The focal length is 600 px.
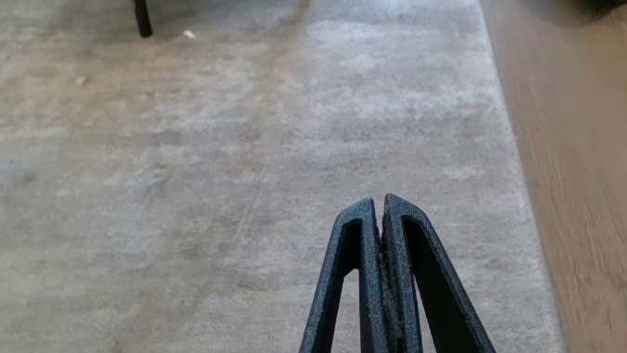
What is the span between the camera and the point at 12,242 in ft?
3.209

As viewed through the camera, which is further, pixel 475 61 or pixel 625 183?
pixel 475 61

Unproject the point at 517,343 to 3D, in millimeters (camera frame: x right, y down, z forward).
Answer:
(273, 223, 781)

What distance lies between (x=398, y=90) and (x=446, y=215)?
337 millimetres

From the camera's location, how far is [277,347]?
0.807m

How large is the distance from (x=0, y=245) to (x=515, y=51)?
3.335ft

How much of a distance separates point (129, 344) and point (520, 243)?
0.593m

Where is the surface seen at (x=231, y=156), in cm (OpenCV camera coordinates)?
(-14.4, -3.3, 107.9)

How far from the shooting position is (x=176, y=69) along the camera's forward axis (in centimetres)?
127.2

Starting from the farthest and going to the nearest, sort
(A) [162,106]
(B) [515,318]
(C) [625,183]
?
(A) [162,106], (C) [625,183], (B) [515,318]

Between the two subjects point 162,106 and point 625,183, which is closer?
point 625,183

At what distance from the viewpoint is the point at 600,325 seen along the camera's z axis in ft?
2.615

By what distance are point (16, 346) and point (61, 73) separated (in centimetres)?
64.2

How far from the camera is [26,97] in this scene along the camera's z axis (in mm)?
1244

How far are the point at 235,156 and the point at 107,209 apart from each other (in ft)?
0.768

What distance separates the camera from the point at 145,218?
992 millimetres

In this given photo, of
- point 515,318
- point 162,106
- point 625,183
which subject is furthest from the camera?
point 162,106

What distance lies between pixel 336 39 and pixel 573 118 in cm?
50.3

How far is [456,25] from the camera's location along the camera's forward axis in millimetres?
1313

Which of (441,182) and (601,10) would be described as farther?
(601,10)

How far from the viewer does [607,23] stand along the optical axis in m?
1.289

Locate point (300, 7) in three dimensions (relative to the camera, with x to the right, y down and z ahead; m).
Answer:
(-0.027, -0.370, 1.400)

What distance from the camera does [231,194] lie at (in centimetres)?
101.7
